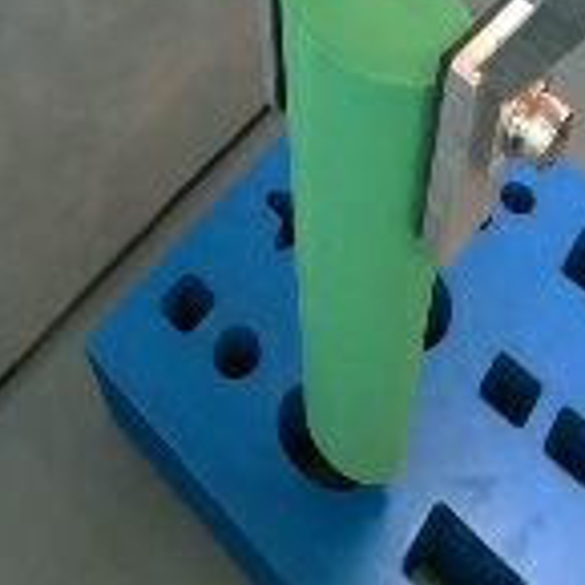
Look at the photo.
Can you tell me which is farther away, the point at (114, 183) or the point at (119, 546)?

point at (114, 183)

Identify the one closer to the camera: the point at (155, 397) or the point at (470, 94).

point at (470, 94)

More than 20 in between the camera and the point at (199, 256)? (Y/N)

N

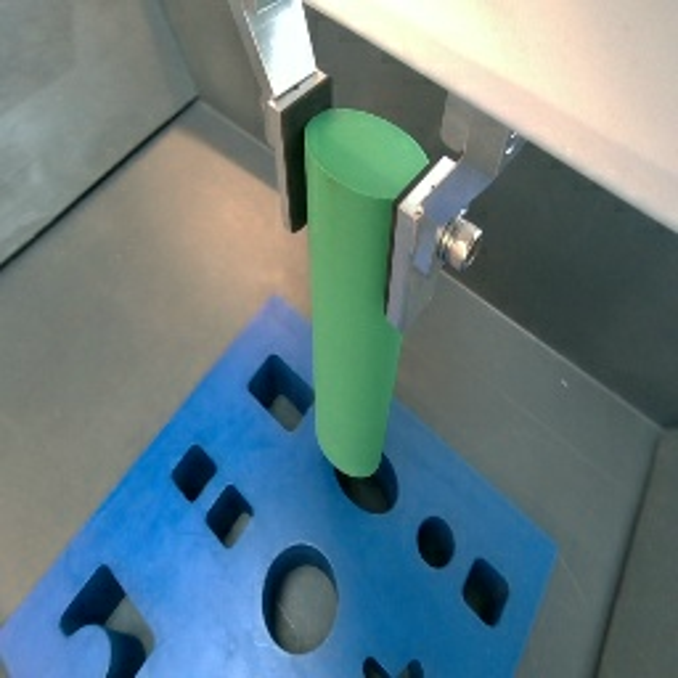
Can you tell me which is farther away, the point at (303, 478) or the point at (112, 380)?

point at (112, 380)

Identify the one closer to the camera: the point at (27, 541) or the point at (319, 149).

point at (319, 149)

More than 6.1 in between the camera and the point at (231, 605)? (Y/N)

Y

